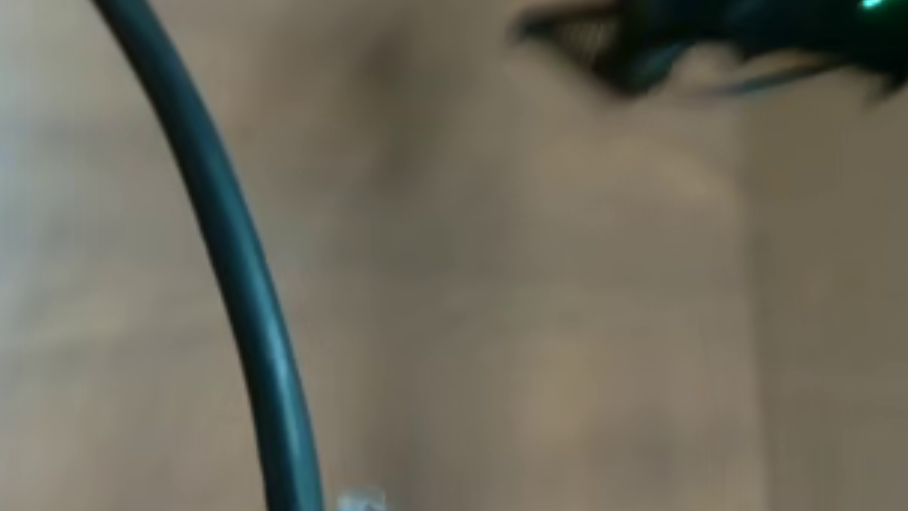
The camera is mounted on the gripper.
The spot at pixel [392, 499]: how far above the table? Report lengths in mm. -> Its height is 0 millimeters.
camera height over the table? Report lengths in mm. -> The camera is at 470 millimeters.
